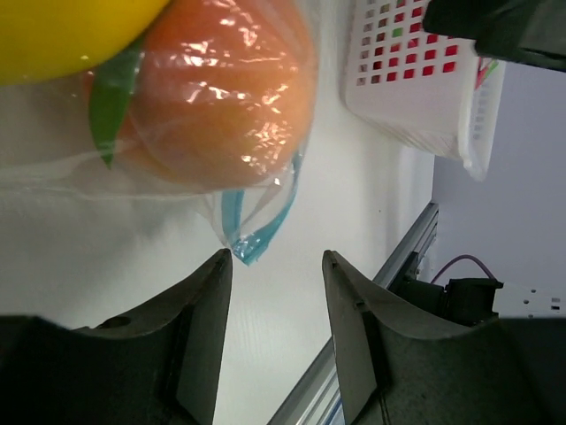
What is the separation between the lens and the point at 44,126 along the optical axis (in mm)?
115

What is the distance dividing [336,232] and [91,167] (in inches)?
9.27

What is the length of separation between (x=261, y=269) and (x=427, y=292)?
1.221 ft

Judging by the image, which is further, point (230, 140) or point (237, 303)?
point (237, 303)

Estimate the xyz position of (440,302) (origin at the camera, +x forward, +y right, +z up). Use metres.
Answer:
(0.501, 0.229, -0.126)

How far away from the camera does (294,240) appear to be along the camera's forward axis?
0.265 m

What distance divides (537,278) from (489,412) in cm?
85.8

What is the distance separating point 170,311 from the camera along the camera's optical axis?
8.2 cm

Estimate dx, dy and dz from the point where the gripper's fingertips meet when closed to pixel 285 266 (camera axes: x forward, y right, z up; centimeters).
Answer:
(10.9, 0.3, -1.9)

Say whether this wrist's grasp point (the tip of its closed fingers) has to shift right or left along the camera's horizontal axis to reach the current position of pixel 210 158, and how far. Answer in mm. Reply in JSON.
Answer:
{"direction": "left", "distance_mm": 21}

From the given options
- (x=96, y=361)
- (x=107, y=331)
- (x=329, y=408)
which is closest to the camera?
(x=96, y=361)

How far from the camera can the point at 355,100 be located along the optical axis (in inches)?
11.25

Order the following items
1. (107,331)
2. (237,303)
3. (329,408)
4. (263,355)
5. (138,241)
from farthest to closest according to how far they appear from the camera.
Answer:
(329,408), (263,355), (237,303), (138,241), (107,331)

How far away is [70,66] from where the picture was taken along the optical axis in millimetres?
74

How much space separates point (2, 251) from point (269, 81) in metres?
0.101

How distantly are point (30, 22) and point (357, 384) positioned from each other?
0.104 metres

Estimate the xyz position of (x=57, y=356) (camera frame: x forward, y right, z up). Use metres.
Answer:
(0.039, -0.026, -0.016)

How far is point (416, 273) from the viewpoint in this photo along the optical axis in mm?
617

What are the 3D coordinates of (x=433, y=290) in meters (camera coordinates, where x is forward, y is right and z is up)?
(0.513, 0.224, -0.112)

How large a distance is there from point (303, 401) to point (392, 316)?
0.924ft

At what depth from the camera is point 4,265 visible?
0.111 metres

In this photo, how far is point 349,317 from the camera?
0.098 meters

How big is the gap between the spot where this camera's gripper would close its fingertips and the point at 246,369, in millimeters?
124

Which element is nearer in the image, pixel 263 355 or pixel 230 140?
pixel 230 140

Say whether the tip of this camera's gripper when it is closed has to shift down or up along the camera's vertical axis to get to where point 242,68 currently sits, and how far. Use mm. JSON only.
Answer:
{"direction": "up", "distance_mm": 62}

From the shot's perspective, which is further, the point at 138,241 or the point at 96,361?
the point at 138,241

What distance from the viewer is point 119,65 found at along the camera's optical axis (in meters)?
0.088
